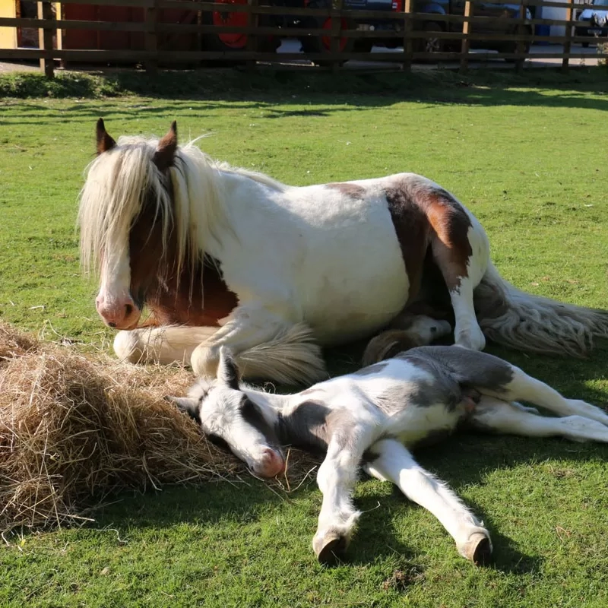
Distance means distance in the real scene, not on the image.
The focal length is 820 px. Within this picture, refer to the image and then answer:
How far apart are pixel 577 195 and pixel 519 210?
4.05 ft

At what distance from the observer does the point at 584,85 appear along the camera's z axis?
22422 millimetres

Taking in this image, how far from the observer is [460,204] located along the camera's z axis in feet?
18.0

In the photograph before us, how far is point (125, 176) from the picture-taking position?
412 cm

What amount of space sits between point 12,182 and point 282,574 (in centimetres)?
738

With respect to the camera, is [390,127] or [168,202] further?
[390,127]

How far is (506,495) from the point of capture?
3439mm

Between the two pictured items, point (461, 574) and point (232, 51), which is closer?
point (461, 574)

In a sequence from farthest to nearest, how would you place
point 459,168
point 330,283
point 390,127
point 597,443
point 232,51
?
1. point 232,51
2. point 390,127
3. point 459,168
4. point 330,283
5. point 597,443

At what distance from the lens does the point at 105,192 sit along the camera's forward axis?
4148mm

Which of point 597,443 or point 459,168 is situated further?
point 459,168

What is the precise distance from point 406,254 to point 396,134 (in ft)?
27.9

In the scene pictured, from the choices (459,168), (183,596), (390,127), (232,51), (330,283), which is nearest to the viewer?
(183,596)

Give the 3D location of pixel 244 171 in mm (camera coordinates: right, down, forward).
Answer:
(-385, -855, 5285)

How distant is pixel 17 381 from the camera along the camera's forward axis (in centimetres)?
366

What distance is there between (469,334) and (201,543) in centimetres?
248

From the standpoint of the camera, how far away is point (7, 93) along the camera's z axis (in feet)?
46.0

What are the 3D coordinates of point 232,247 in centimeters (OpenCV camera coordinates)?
(-42, -33, 476)

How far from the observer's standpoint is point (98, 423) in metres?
3.55

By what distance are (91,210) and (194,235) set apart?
0.61 metres

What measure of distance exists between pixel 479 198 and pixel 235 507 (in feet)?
21.0

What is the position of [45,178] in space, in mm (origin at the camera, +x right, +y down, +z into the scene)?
(-2951, -1430, 9375)

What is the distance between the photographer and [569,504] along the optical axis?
3387 mm
